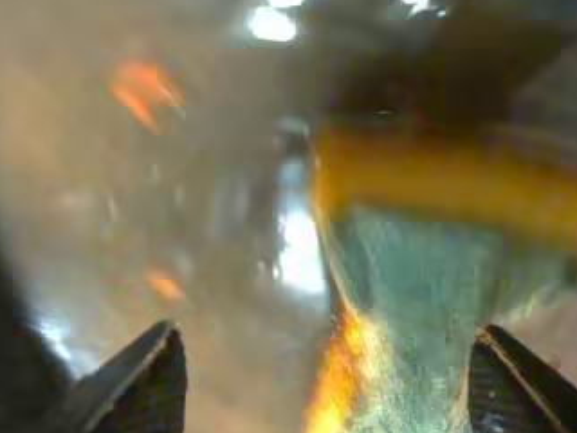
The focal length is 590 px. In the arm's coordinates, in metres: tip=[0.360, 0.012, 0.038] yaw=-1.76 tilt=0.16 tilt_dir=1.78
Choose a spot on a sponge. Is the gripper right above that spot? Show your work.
Sponge: pixel (455, 208)
Spot straight below the gripper: (338, 281)
Offset right in the picture ~ 0.020 m
Offset up in the picture ~ 0.015 m
Picture right, in the arm's axes = (cos(yaw), sin(yaw)) = (cos(-1.76), sin(-1.76)) = (-0.188, -0.982)
Picture up, in the arm's axes = (-sin(yaw), cos(yaw)) = (0.982, -0.188)
Move = offset right * picture right + offset up * picture up = 0.020 * (-0.188, -0.982) + 0.015 * (0.982, -0.188) = (0.011, -0.022) m
New position = tip + move = (0.360, 0.012) + (0.011, -0.022) = (0.371, -0.010) m
Length of the move = sqrt(0.011**2 + (-0.022)**2) = 0.025 m
Lined up (within 0.02 m)? 0.025 >= 0.02, so no
